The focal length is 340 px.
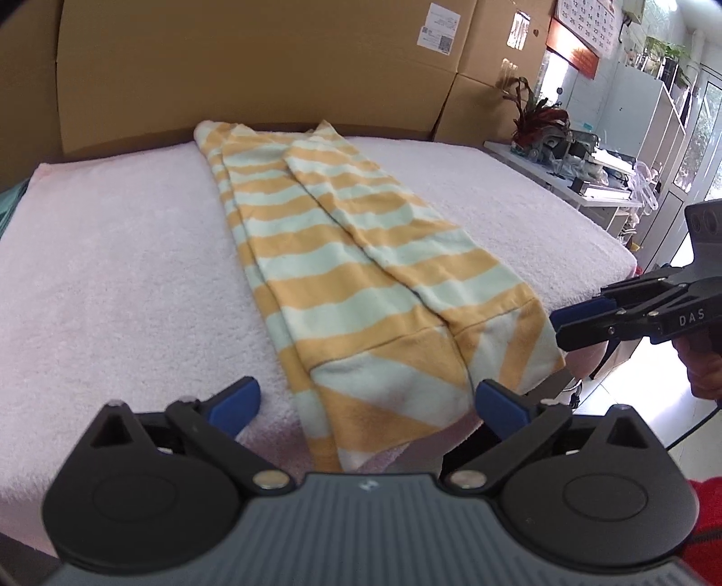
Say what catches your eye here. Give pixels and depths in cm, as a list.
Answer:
- pink towel (113, 253): 19.5 cm
- cardboard boxes (271, 59): 36.7 cm
- striped garment (361, 280): 20.3 cm

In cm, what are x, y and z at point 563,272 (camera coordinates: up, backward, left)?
(2.6, -29.4, -19.0)

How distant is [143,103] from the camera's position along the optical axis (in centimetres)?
31.1

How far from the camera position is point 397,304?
0.193m

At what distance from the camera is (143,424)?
0.075m

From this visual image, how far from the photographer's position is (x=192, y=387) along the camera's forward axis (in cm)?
14.0

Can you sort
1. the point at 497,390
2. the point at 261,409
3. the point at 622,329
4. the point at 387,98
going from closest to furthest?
the point at 497,390
the point at 261,409
the point at 622,329
the point at 387,98

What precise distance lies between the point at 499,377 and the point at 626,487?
14.2 cm

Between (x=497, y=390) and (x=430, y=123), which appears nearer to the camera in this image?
(x=497, y=390)

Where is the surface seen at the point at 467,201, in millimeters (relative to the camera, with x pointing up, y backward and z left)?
(116, -373, -113)

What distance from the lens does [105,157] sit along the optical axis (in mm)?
326

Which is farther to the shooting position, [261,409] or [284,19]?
[284,19]

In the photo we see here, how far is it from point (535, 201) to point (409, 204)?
0.898ft

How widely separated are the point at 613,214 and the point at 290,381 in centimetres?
105.8

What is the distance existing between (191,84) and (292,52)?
0.149 m

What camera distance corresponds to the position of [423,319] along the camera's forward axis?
7.29 inches

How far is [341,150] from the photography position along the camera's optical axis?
39.7cm

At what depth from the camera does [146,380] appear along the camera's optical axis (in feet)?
0.441
